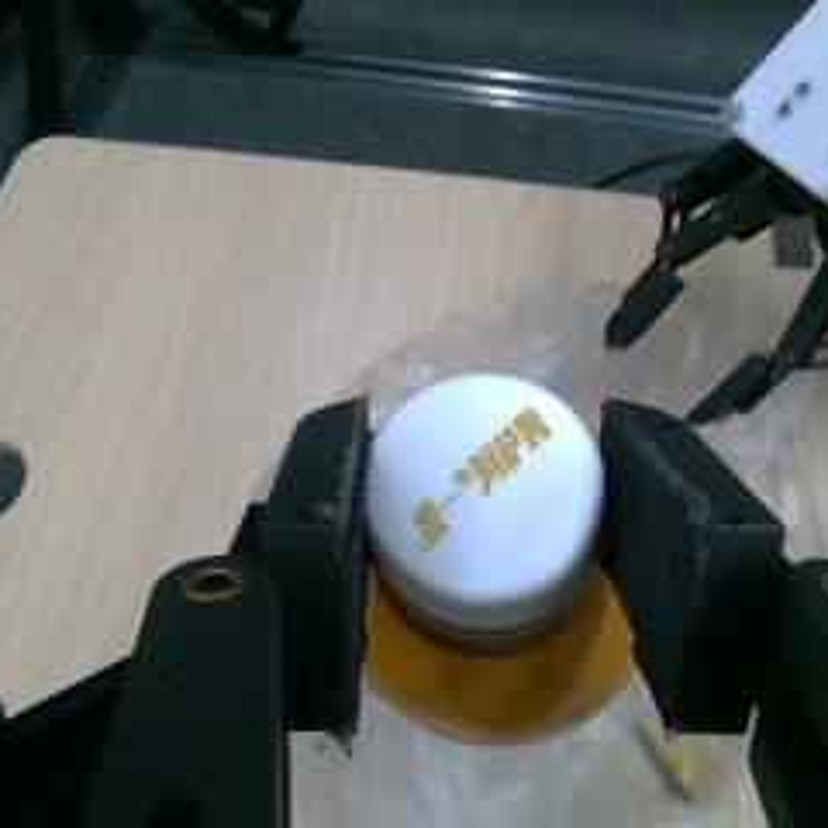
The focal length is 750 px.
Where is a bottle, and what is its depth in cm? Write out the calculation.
Pixel: (498, 660)
Endpoints: (500, 374), (500, 743)
Span in pixels = 743 - 374 = 369 px
Real span: about 5.4 cm
Depth = focal length * real span / span in pixels = 750 * 5.4 / 369 = 11.0 cm
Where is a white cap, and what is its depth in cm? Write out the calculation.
Pixel: (484, 501)
Endpoints: (484, 374), (484, 629)
Span in pixels = 629 - 374 = 255 px
Real span: about 3.3 cm
Depth = focal length * real span / span in pixels = 750 * 3.3 / 255 = 9.7 cm
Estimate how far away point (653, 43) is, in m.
1.402
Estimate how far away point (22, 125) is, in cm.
148.0
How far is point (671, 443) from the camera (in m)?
0.092
